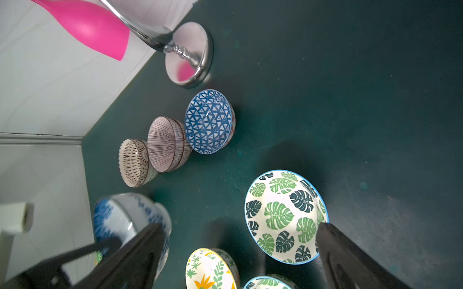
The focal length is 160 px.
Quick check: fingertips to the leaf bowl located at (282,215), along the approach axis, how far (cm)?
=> 13.5
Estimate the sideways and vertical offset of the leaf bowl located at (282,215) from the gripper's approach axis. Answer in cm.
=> right 8.4 / down 14.0
